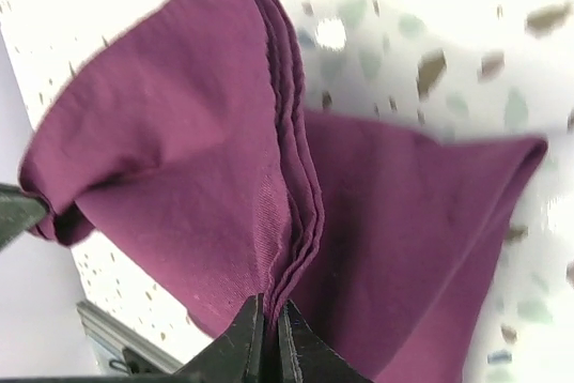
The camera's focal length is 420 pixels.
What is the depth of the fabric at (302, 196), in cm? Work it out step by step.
Real span ≈ 26.4 cm
Edges: (78, 74), (483, 295)
Span in pixels = √((483 − 78)² + (295 − 74)²) = 461 px
Depth = focal length × real span ÷ span in pixels = 420 × 26.4 ÷ 461 = 24.1 cm
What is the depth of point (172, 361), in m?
0.640
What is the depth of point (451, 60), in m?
0.223
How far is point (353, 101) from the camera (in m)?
0.272
